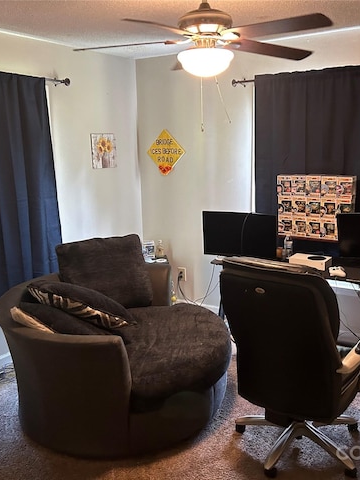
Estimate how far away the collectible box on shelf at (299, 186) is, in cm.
371.3
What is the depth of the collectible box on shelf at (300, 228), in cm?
377.3
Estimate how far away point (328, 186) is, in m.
3.576
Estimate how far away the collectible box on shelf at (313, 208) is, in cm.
368.0
